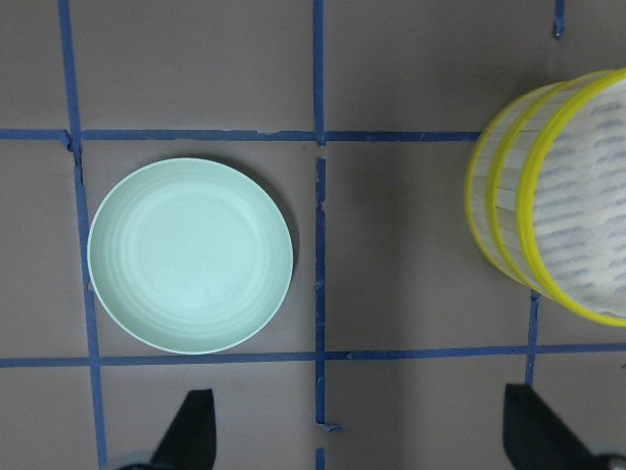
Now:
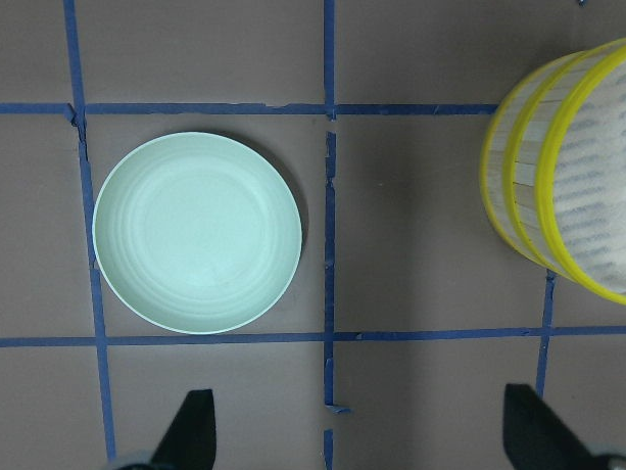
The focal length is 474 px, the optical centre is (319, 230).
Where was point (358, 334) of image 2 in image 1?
[349, 353]
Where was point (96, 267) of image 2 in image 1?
[90, 288]
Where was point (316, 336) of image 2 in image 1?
[307, 355]
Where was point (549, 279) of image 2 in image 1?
[534, 298]
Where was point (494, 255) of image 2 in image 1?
[480, 276]
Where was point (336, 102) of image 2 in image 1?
[325, 129]
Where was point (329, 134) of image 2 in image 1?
[319, 160]
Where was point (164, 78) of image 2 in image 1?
[160, 105]
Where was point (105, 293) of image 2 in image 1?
[99, 314]
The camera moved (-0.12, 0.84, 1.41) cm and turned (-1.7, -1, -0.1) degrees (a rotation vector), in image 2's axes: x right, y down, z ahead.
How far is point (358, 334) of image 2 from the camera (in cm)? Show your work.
Match in image 1: (349, 353)
Lens distortion: small
With the camera's turn undone = (349, 353) rotated by (1.7, 1, 0.1) degrees = (357, 338)
Shift in y = 338 - 334 = 4 px, too small to triangulate
Depth by eye ~ 51.7 cm
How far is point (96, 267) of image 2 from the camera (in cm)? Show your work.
Match in image 1: (90, 288)
Lens distortion: small
With the camera's turn undone = (90, 288) rotated by (1.7, 1, 0.1) degrees = (101, 273)
Shift in y = 273 - 267 = 6 px, too small to triangulate
Depth by eye ~ 48.8 cm
